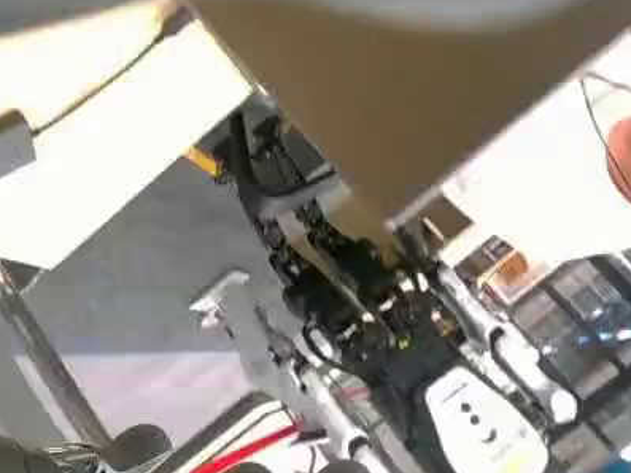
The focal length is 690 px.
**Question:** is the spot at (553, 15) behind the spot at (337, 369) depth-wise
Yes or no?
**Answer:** No.

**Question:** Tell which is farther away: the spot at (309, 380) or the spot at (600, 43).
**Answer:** Looks like the spot at (309, 380).

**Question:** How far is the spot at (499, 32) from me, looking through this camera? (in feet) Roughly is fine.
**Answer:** It's about 1 ft away.

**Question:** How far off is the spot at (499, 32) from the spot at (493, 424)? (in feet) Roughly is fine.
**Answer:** Close to 6 ft.

